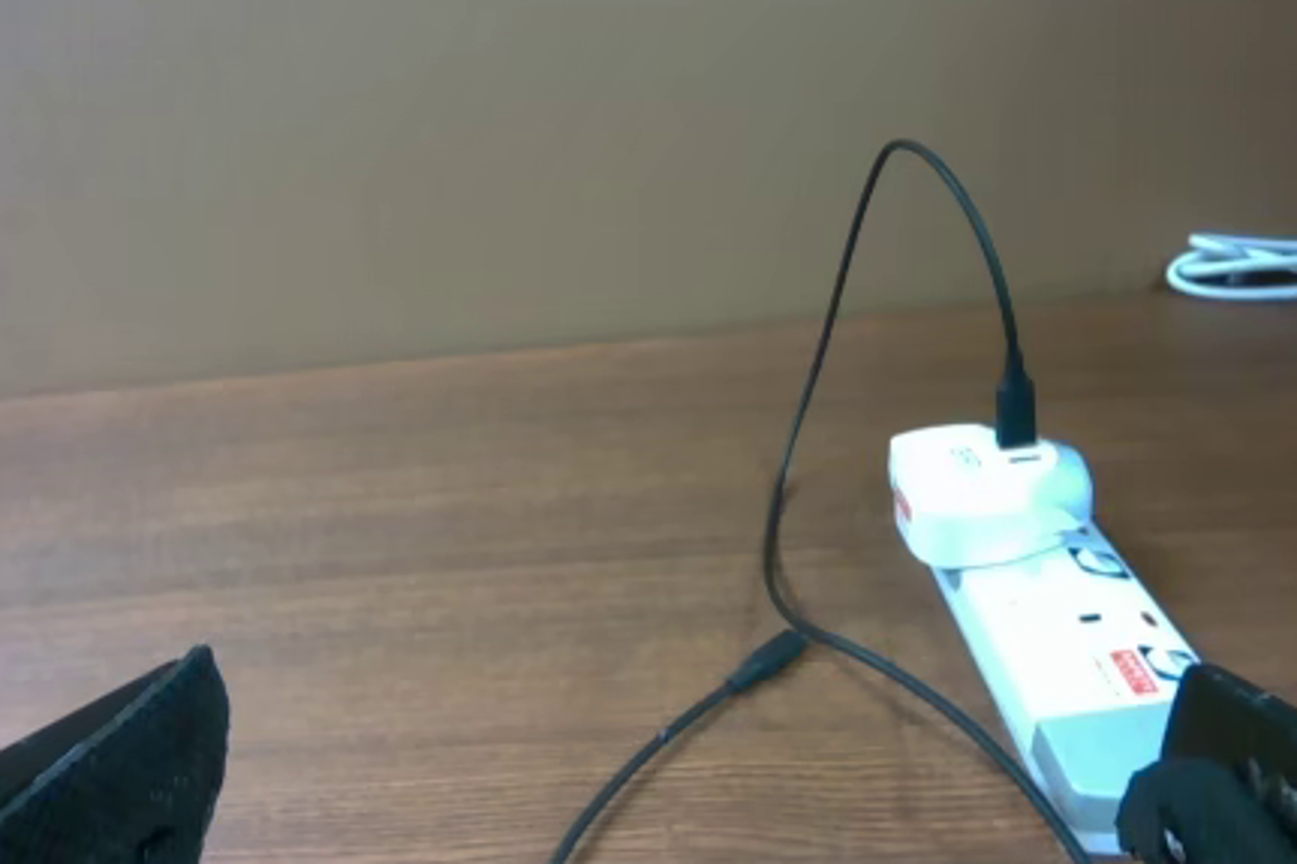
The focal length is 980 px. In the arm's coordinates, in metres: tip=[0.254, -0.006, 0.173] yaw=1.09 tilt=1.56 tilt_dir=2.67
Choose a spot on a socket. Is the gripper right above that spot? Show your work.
Socket: pixel (1063, 627)
Going straight down, the gripper lands: below the picture
Error right in the picture ≈ 0.108 m
Error up in the picture ≈ 0.186 m
Picture right, in the arm's axes = (cos(yaw), sin(yaw)) = (cos(1.09), sin(1.09)) = (0.462, 0.887)
Picture up, in the arm's axes = (-sin(yaw), cos(yaw)) = (-0.887, 0.462)
Move = error right · picture right + error up · picture up = 0.108 · (0.462, 0.887) + 0.186 · (-0.887, 0.462) = (-0.115, 0.182) m
Target = tip + move = (0.254, -0.006) + (-0.115, 0.182) = (0.139, 0.176) m
Distance to move = √((-0.115)² + 0.182²) = 0.215 m
Lined up (within 0.02 m)? 0.215 ≥ 0.02, so no
